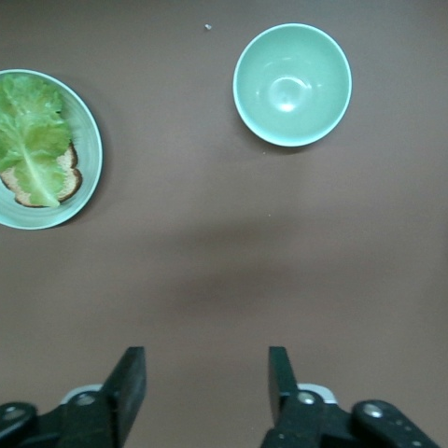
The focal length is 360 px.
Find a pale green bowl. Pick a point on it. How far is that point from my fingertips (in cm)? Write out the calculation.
Where the fingertips would meet: at (206, 364), depth ≈ 16.4 cm
Pale green bowl: at (293, 81), depth ≈ 44.2 cm
Ahead = object depth - fingertip depth = 44.2 - 16.4 = 27.8 cm
Right of the fingertips ≈ 9.0 cm
Down from the fingertips ≈ -24.2 cm
Straight-line distance = sqrt(ahead^2 + right^2 + down^2) = sqrt(27.8^2 + 9.0^2 + (-24.2)^2) = 37.9 cm
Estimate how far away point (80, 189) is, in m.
0.48
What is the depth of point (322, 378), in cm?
52.1
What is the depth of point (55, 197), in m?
0.44
